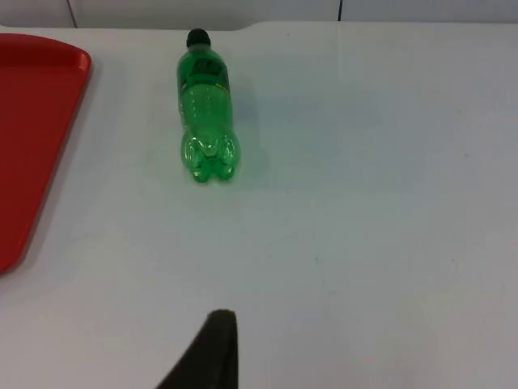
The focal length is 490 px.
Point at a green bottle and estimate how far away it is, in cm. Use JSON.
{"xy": [209, 142], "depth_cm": 49.7}
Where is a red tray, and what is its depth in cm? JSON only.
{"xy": [44, 72], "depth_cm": 64.9}
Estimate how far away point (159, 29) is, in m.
0.751
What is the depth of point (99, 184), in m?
0.524
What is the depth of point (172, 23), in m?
0.744
